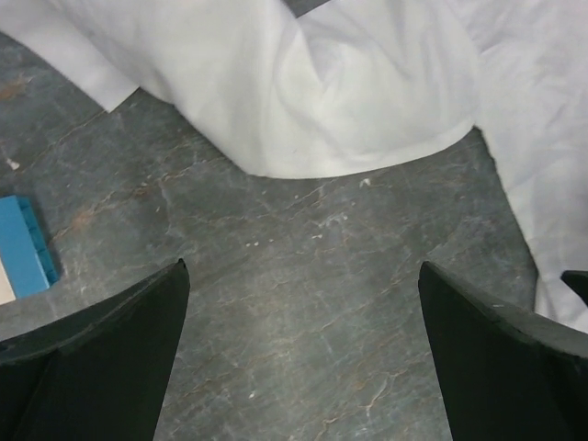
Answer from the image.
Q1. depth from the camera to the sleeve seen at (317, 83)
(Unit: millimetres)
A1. 341 millimetres

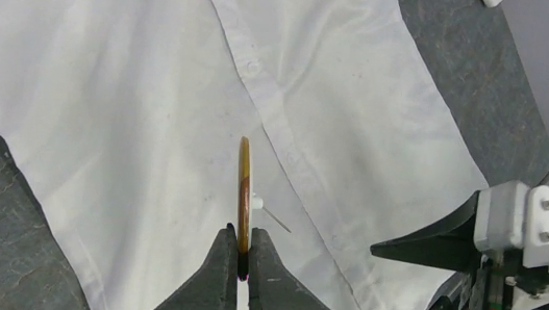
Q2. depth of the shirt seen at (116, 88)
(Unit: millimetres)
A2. 327 millimetres

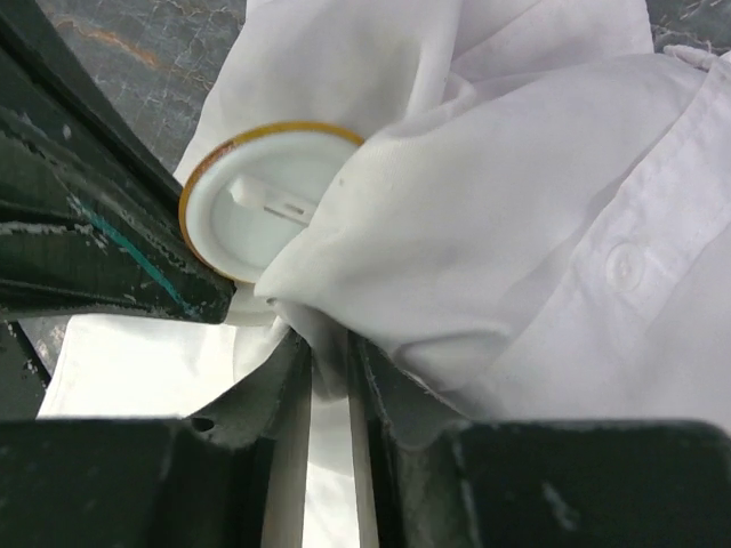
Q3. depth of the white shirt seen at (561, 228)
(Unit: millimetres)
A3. 133 millimetres

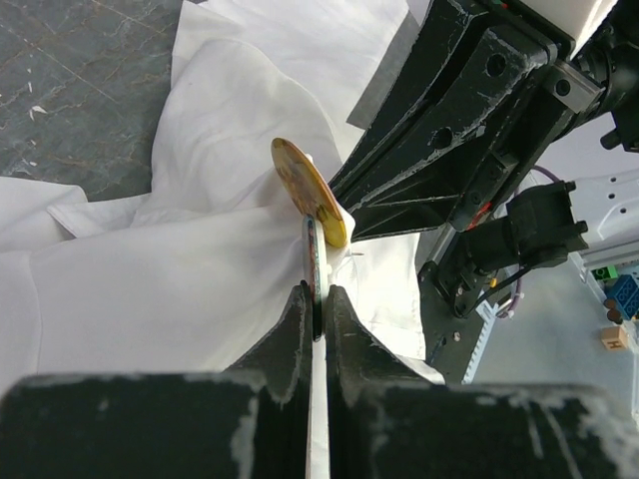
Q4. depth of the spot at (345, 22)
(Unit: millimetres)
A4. 565 millimetres

